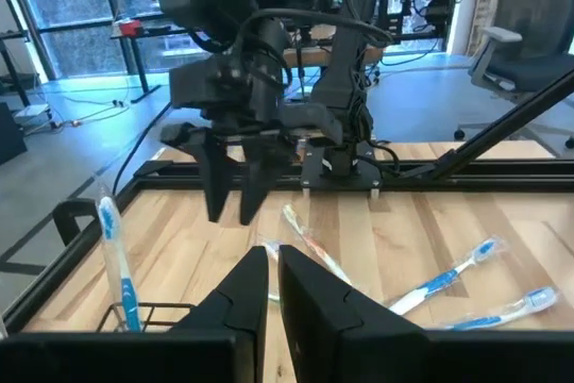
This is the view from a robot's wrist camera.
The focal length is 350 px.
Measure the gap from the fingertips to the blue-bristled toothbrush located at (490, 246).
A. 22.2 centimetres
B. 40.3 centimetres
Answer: B.
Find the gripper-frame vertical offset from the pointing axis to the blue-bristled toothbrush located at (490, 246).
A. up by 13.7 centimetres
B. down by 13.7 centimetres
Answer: B.
